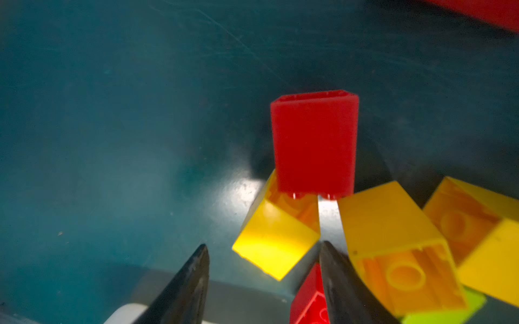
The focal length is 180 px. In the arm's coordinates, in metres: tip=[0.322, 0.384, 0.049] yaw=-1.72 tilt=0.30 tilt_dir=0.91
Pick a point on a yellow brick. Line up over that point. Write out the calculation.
Yellow brick: pixel (474, 215)
Where the gripper would land: (259, 250)
Error right in the picture ~ 0.089 m
Error up in the picture ~ 0.029 m
Picture right, in the arm's axes = (cos(yaw), sin(yaw)) = (cos(-1.72), sin(-1.72)) = (-0.149, -0.989)
Picture up, in the arm's axes = (-sin(yaw), cos(yaw)) = (0.989, -0.149)
Move = error right * picture right + error up * picture up = 0.089 * (-0.149, -0.989) + 0.029 * (0.989, -0.149) = (0.015, -0.092) m
Target = tip + move = (0.322, 0.384) + (0.015, -0.092) = (0.337, 0.292) m
Distance to move = sqrt(0.015**2 + (-0.092)**2) = 0.093 m
Lined up to begin with (within 0.02 m)? 0.093 >= 0.02, so no
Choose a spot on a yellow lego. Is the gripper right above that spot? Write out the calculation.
Yellow lego: pixel (401, 258)
Where the gripper would land: (259, 250)
Error right in the picture ~ 0.058 m
Error up in the picture ~ 0.018 m, ignoring height (the point only appears below the landing spot because of the viewpoint)
Picture right, in the arm's axes = (cos(yaw), sin(yaw)) = (cos(-1.72), sin(-1.72)) = (-0.149, -0.989)
Picture up, in the arm's axes = (-sin(yaw), cos(yaw)) = (0.989, -0.149)
Move = error right * picture right + error up * picture up = 0.058 * (-0.149, -0.989) + 0.018 * (0.989, -0.149) = (0.009, -0.060) m
Target = tip + move = (0.322, 0.384) + (0.009, -0.060) = (0.331, 0.324) m
Distance to move = sqrt(0.009**2 + (-0.060)**2) = 0.061 m
Lined up (within 0.02 m)? 0.061 >= 0.02, so no
